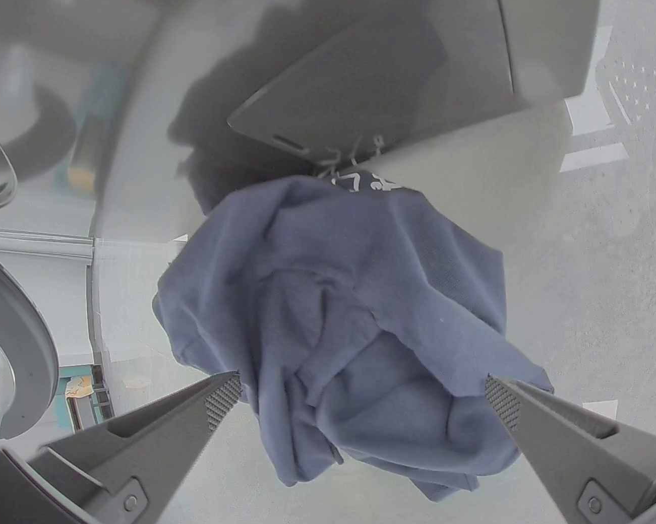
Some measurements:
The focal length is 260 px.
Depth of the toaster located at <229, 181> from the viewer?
I can't find the toaster in this picture.
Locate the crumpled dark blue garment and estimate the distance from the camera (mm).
<356, 318>, 162 millimetres
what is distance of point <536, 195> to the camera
about 126 millimetres
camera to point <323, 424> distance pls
about 145 millimetres
